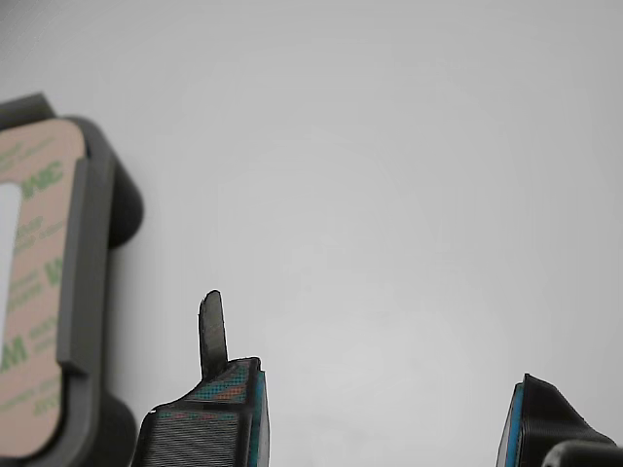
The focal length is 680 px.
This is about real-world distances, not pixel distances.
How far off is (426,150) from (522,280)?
83mm

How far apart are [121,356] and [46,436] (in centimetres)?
8.5

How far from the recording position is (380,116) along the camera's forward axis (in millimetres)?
347

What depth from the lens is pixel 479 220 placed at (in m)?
0.32

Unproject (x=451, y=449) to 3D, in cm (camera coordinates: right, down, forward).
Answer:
(5.6, 8.7, 27.6)

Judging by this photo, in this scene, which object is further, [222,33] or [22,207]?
[222,33]

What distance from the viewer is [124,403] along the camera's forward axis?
0.30 m

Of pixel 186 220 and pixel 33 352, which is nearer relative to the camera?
pixel 33 352

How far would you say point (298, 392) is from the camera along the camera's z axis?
296 mm

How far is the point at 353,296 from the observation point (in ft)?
1.02

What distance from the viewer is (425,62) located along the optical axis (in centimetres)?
35.9

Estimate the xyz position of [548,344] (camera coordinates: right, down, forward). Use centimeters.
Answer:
(10.3, 4.4, 28.9)

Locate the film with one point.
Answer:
(30, 292)

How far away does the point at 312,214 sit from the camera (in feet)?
1.08

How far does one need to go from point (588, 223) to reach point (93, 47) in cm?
31.7

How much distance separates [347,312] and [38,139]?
0.555 ft

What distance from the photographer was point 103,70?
0.39 m

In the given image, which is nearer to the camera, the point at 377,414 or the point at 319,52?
the point at 377,414
